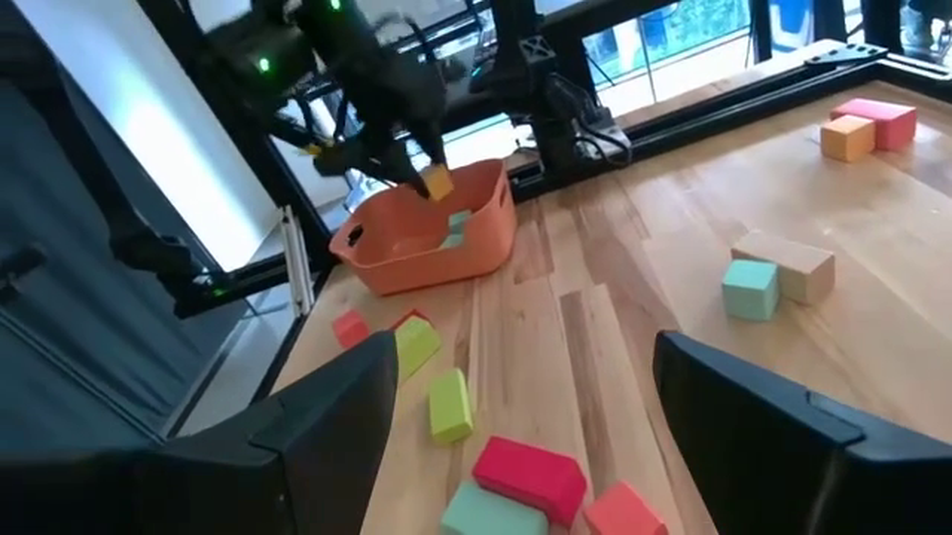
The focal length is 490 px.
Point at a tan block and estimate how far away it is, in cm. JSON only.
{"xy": [848, 134], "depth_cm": 43.5}
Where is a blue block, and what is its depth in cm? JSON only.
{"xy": [751, 287], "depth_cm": 33.1}
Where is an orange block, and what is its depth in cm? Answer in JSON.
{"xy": [619, 514], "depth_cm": 24.3}
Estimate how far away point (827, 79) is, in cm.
55.6
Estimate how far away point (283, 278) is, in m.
0.716
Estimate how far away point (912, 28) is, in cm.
224.0
